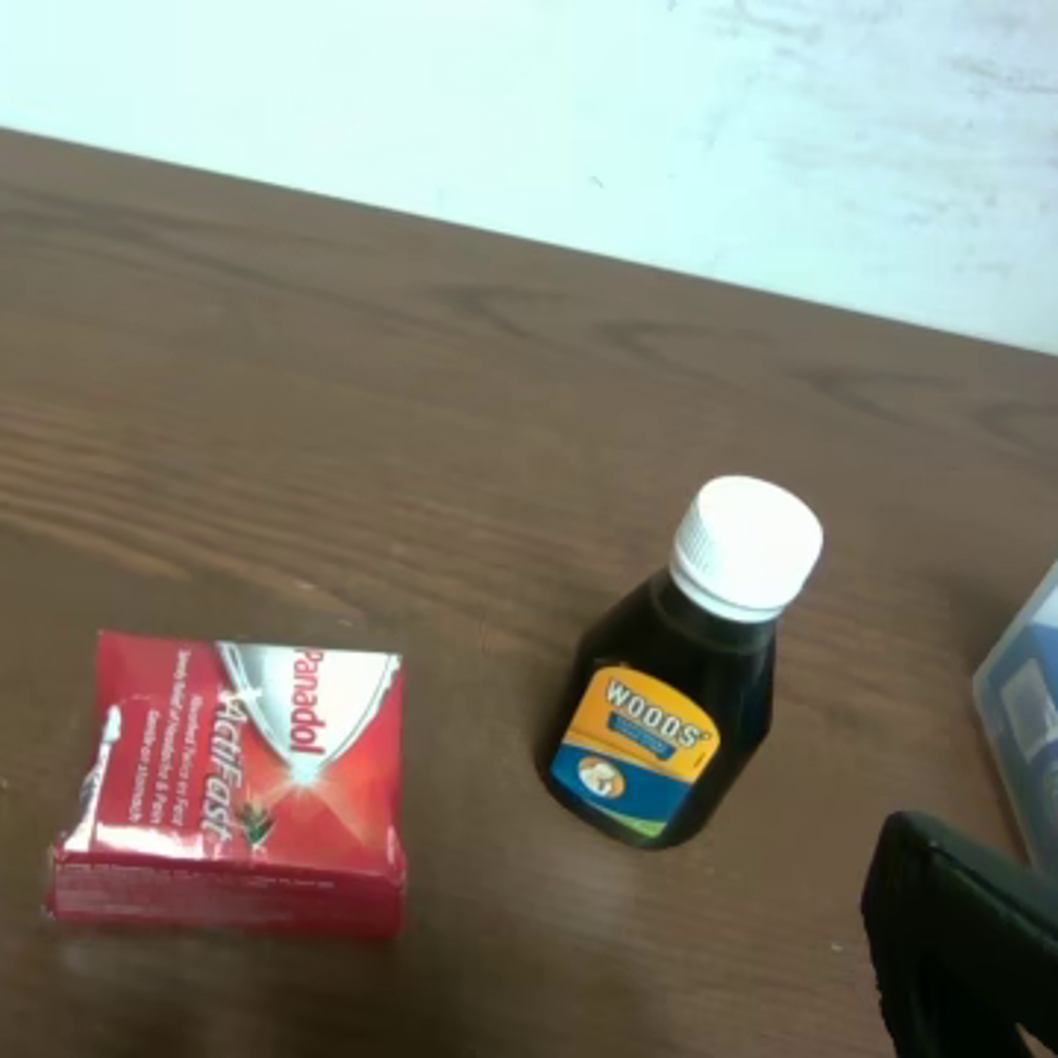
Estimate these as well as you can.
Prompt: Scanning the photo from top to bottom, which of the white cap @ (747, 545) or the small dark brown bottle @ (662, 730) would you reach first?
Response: the white cap

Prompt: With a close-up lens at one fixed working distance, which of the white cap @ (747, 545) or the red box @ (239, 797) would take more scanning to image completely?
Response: the red box

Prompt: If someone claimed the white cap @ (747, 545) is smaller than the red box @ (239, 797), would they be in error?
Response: no

